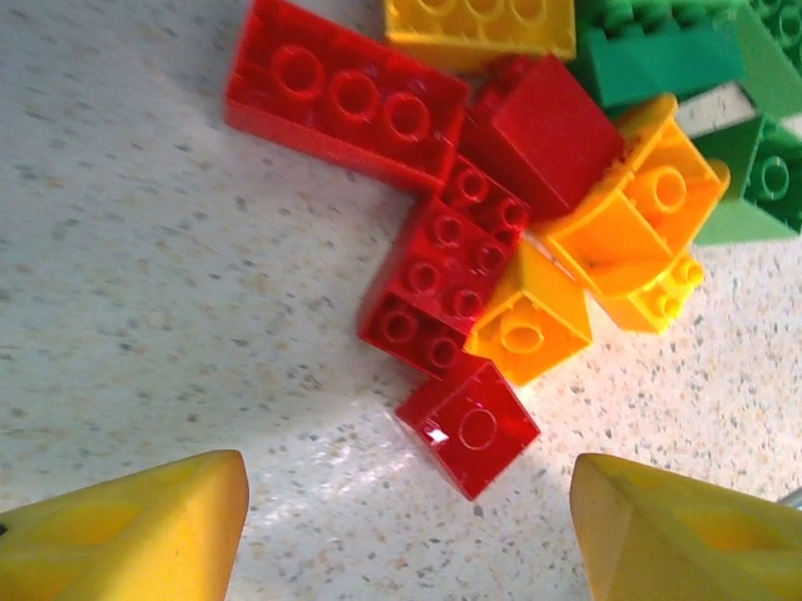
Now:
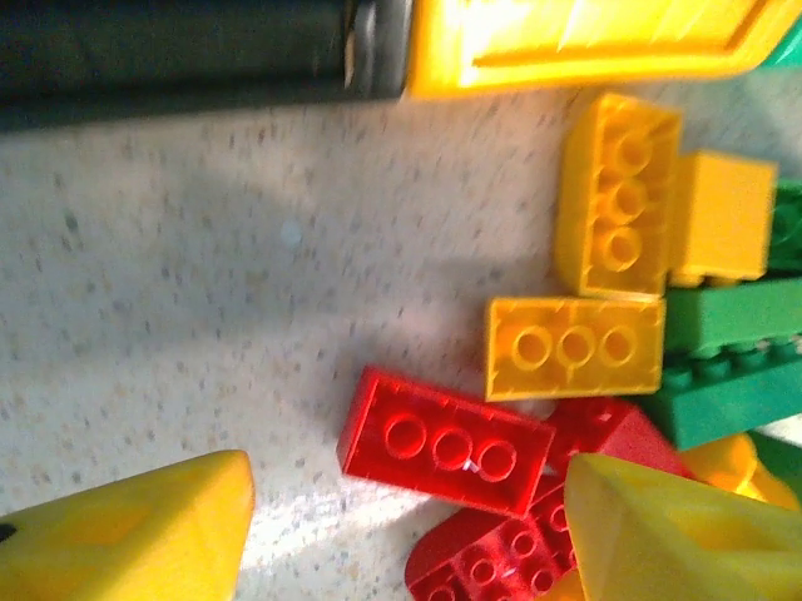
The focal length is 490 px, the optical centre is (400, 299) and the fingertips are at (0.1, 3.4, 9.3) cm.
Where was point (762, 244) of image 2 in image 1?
out of view
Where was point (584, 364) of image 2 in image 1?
[496, 18]
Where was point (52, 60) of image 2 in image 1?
out of view
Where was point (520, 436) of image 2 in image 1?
[431, 89]
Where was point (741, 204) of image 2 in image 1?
out of view
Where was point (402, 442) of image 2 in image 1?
[298, 83]
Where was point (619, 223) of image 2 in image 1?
out of view
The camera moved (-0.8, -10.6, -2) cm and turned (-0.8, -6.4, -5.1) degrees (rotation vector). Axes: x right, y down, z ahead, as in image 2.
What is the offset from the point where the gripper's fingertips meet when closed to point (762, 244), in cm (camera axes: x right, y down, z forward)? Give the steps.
Same point in image 1: out of view, so can't triangulate
Depth by eye: about 16.3 cm
Right of the camera: about 12.2 cm
Down from the camera: about -1.9 cm
From the fingertips = (right, down, depth) - fingertips = (12.2, -1.9, 16.3) - (0.1, 3.4, 9.3) = (12.1, -5.3, 7.0) cm
Would closing now pinch that exact spot? no
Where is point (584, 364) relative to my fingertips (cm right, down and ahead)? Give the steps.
Same point in image 1: (496, 18)
Lens distortion: small
With the camera's turn undone = (496, 18) rotated by (0.8, 6.4, 5.1) degrees = (582, 12)
Shift in y = 12 - 364 = -352 px
Pixels from centre = 12 - 299 = -287 px
Depth = (focal length * move down - pixels from centre * move ahead) / shift = (490 * (-10.6) - (-287) * (-2)) / (-352) = (-5194 - 574) / (-352) = -5768 / (-352) = 16.4 cm
Right of the camera = (x - centre x) * depth / focal length = (584 - 400) * 16.4 / 490 = 6.2 cm
Down from the camera = (y - centre y) * depth / focal length = (364 - 299) * 16.4 / 490 = 2.2 cm
From the fingertips = (right, down, depth) - fingertips = (6.2, 2.2, 16.4) - (0.1, 3.4, 9.3) = (6.1, -1.2, 7.1) cm
Would closing now pinch that exact spot? no
